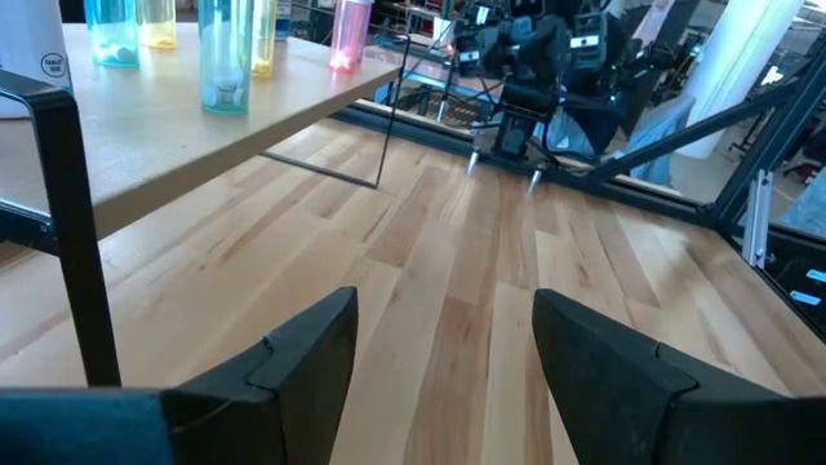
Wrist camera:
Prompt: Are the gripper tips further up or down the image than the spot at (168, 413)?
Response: up

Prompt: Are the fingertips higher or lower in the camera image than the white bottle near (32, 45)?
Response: lower

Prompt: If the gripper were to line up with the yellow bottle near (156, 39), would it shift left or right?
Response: left

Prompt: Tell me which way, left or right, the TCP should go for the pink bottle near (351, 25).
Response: left

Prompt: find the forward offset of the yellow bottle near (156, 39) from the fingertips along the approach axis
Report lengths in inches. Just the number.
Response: 8.7

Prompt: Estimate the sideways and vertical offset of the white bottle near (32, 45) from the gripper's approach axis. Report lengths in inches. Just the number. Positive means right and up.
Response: -5.5, 2.7

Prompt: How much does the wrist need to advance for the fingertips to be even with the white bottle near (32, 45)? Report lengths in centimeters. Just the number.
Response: 5.7

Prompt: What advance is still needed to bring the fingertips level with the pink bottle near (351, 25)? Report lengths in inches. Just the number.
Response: 11.1

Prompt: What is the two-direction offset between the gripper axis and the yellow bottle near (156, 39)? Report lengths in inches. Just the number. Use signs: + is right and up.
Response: -7.6, 3.4

